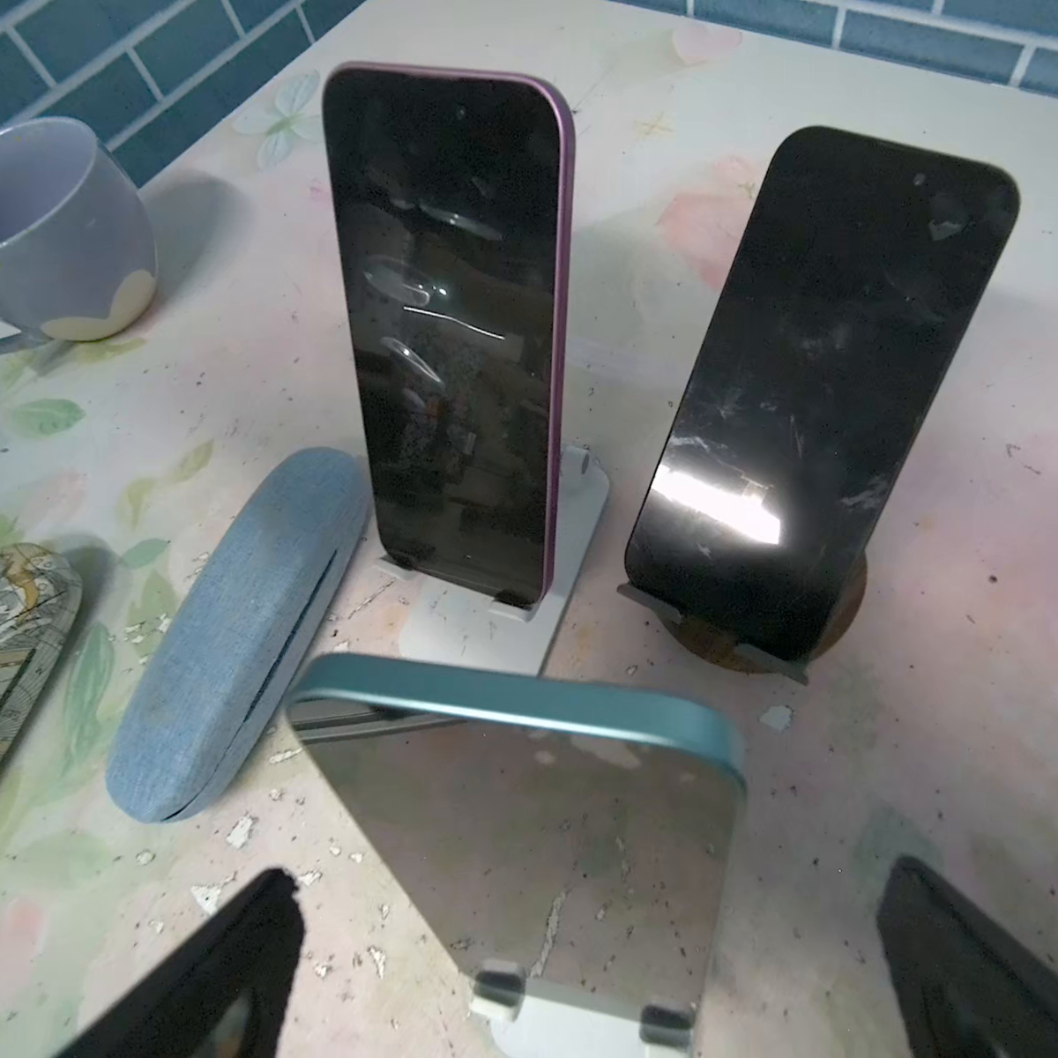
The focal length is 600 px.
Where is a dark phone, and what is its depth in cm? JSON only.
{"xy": [880, 226], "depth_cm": 17.8}
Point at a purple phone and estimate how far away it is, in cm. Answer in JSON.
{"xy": [445, 145], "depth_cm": 15.0}
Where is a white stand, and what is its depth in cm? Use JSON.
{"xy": [463, 629], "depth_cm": 26.4}
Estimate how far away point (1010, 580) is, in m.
0.248
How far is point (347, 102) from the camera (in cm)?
15.4
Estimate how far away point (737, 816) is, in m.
0.085
